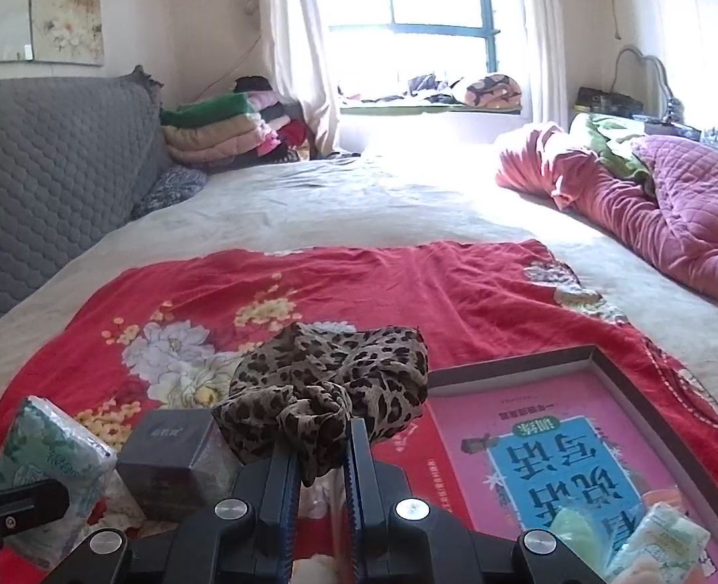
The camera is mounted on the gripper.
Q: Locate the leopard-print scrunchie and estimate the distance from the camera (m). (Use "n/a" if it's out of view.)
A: <334, 393>, 0.126 m
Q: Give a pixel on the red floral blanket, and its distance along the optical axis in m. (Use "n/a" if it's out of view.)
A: <267, 293>, 0.622 m
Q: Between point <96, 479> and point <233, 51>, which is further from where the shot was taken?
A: Point <233, 51>.
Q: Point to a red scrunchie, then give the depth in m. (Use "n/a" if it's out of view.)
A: n/a
